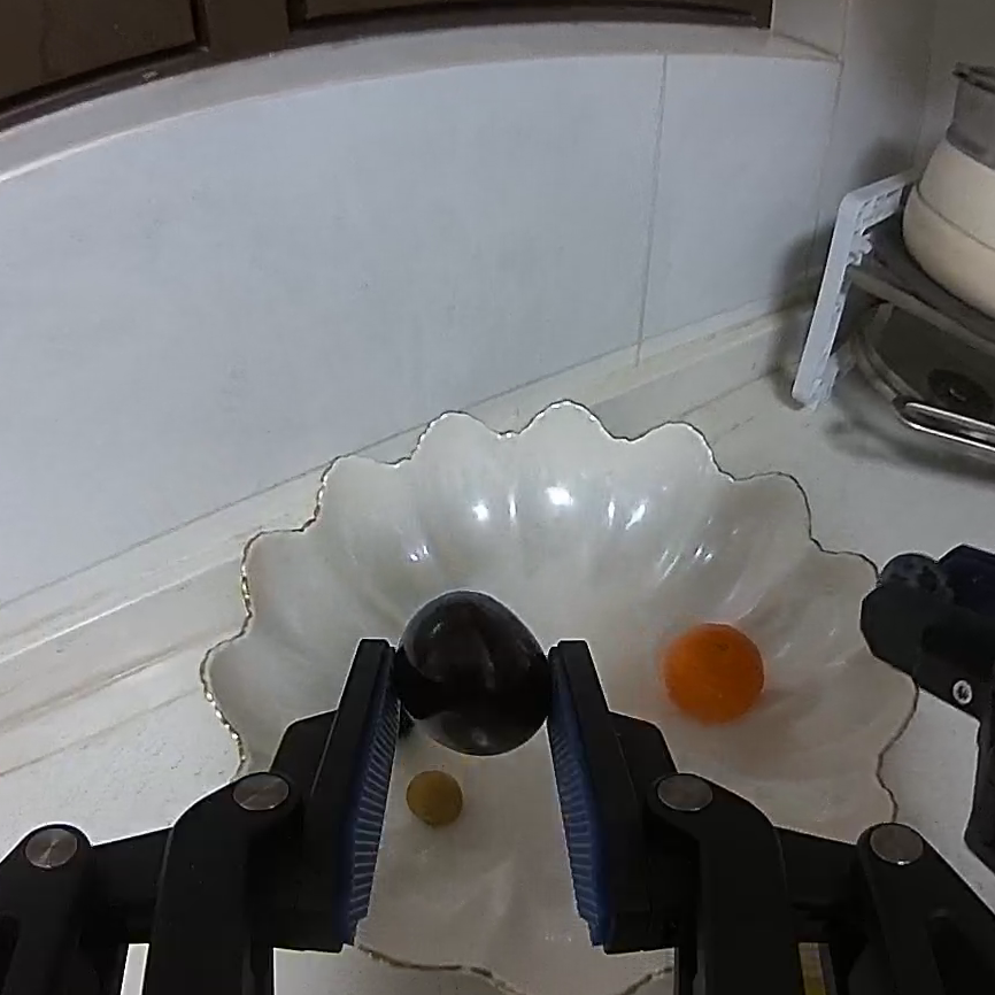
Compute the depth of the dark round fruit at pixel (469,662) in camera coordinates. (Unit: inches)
4.4in.
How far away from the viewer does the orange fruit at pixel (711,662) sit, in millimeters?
288mm.
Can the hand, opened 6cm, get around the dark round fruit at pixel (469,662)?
Yes.
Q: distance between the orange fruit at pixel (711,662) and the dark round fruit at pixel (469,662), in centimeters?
21.0cm.
